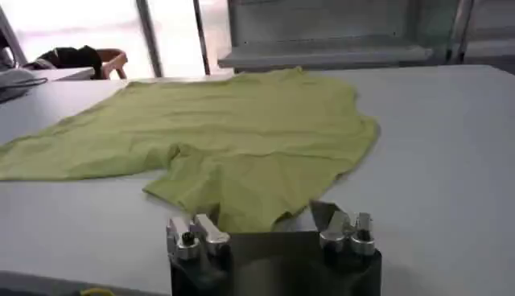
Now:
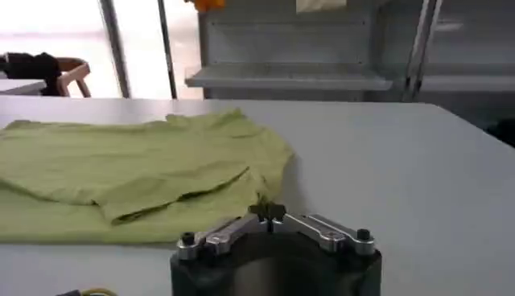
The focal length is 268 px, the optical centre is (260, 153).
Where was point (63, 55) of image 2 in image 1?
[103, 46]
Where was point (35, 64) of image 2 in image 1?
[80, 56]
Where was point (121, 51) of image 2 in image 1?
[154, 40]
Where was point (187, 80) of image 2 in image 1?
[219, 62]
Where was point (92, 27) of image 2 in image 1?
[127, 18]
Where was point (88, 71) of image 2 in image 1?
[126, 61]
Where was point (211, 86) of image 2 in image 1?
[241, 66]
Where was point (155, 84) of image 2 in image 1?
[188, 69]
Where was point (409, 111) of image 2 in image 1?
[453, 72]
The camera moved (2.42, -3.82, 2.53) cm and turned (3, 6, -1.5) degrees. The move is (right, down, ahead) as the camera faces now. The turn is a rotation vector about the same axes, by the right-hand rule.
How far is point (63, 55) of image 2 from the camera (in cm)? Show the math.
In image 1: (103, 46)
Lens distortion: small
Without the rotation = (103, 46) rotated by (-3, -6, 1.5) degrees = (69, 51)
Disparity in x = 69 − 63 = 6 px, too small to triangulate
Estimated depth ≈ 187.0 cm
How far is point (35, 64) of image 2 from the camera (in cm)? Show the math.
In image 1: (80, 56)
Lens distortion: small
Without the rotation = (80, 56) rotated by (-3, -6, 1.5) degrees = (43, 59)
Disparity in x = 43 − 35 = 8 px, too small to triangulate
Estimated depth ≈ 162.4 cm
